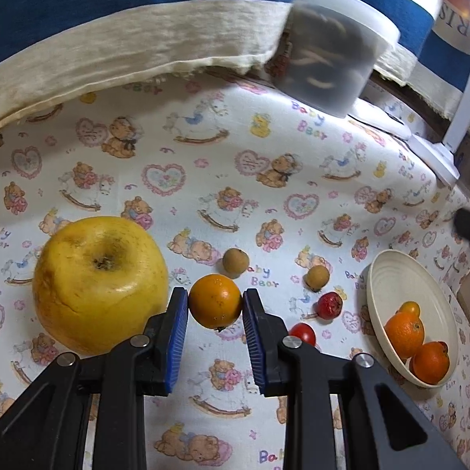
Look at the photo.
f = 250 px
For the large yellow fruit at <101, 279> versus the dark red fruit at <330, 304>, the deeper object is the dark red fruit.
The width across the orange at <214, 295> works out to 27 mm.
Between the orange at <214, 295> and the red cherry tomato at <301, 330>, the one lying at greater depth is the red cherry tomato.
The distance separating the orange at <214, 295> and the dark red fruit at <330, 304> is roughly 139 mm.
